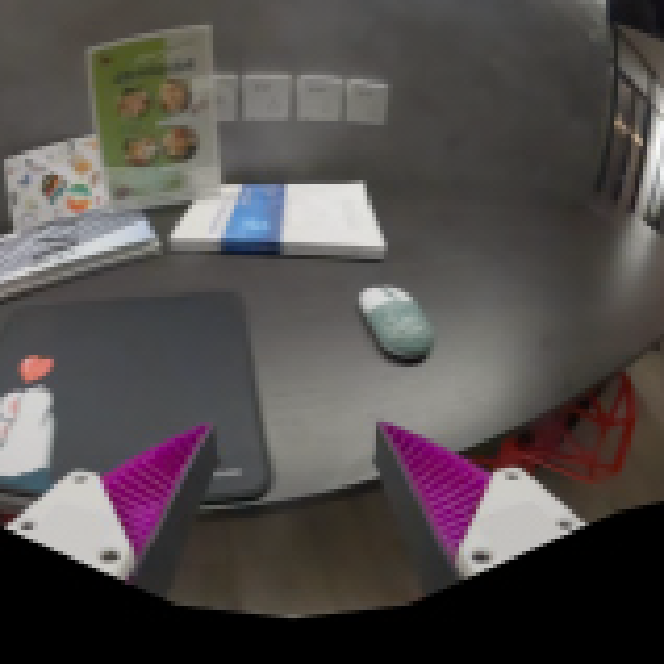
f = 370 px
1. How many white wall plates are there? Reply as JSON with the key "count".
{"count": 4}
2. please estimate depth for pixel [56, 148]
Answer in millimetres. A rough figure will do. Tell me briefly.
The depth is 424 mm.
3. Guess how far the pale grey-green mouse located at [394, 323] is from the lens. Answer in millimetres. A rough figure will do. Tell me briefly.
The depth is 352 mm.
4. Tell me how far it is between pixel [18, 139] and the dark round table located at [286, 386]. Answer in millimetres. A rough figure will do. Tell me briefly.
Straight line: 636 mm.
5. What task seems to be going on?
Probably moving the computer mouse
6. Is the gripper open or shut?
The gripper is open.
